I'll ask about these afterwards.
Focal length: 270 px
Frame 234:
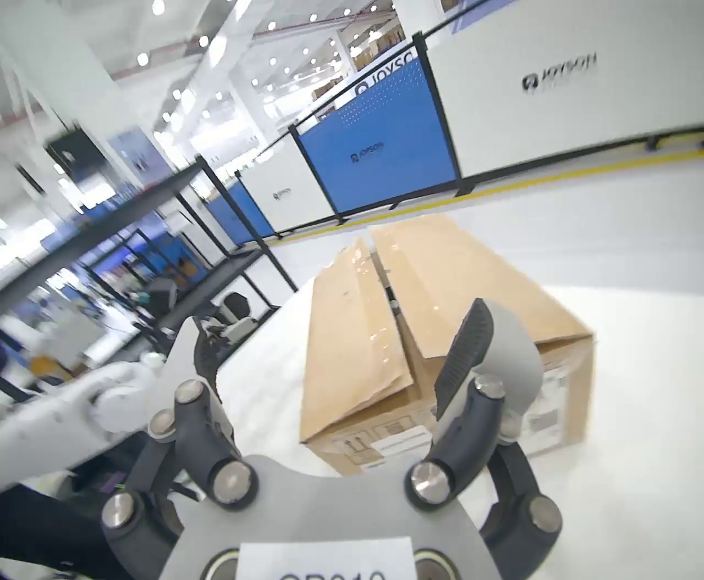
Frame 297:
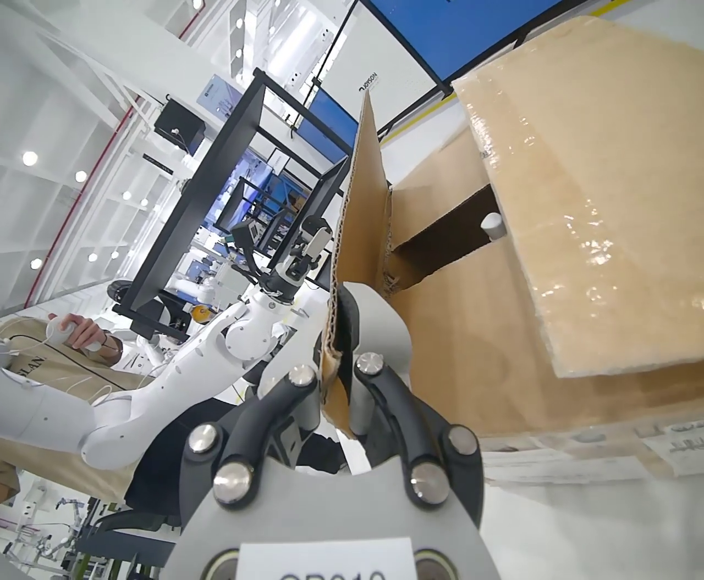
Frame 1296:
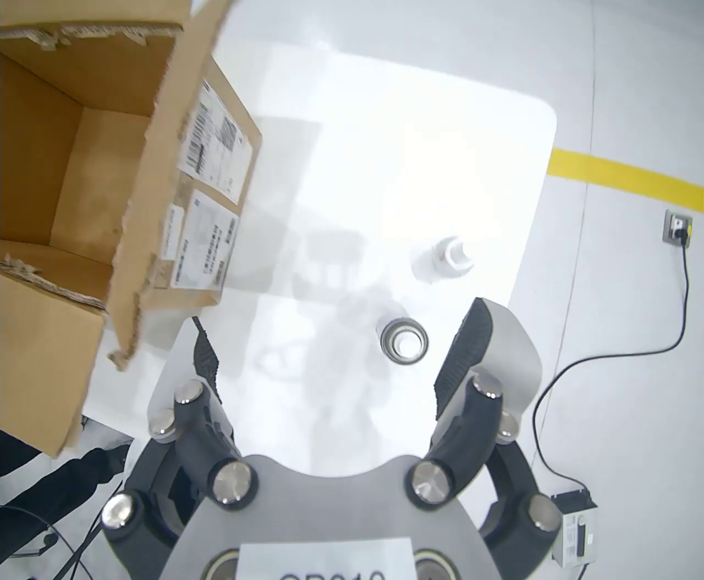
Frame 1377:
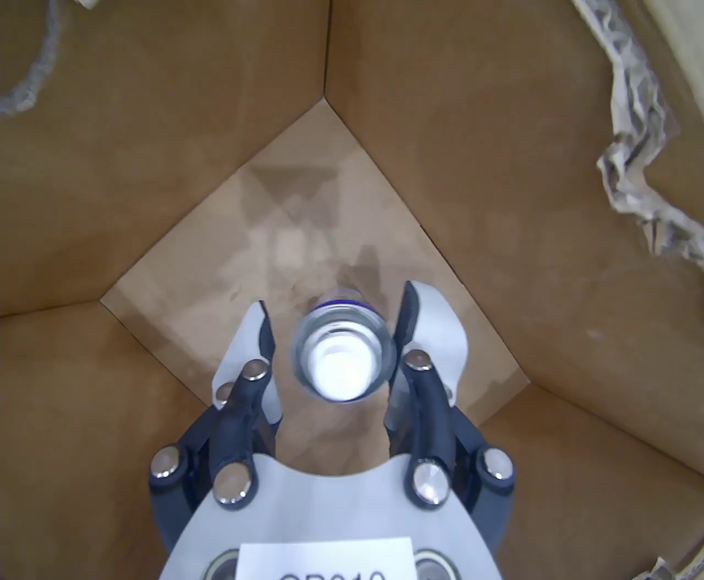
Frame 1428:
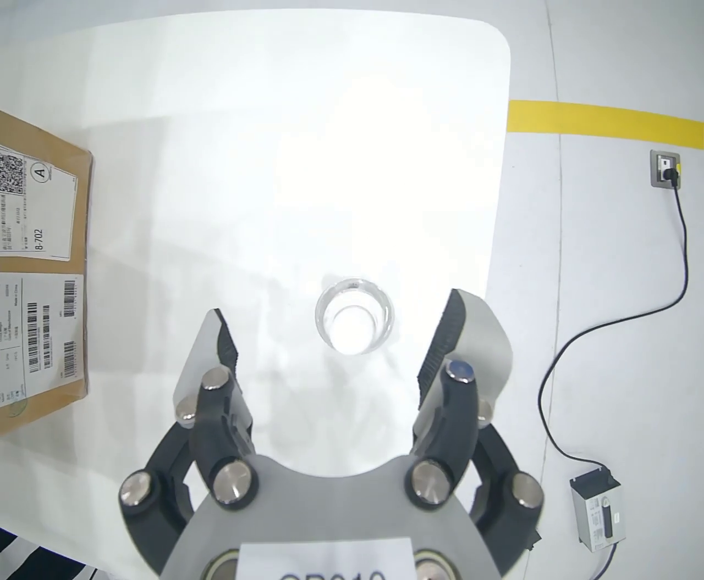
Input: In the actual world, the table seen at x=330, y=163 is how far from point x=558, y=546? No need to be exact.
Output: 1.4 m.
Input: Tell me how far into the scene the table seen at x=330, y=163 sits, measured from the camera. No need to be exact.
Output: 0.2 m.
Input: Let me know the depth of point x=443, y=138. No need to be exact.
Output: 0.2 m.
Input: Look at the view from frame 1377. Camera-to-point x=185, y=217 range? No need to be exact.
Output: 0.2 m.
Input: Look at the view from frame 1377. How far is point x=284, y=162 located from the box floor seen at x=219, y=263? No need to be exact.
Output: 0.1 m.
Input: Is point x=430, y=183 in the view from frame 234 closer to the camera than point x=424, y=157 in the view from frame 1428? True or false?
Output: False.
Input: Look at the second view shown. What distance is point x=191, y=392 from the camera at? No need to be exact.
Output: 0.5 m.
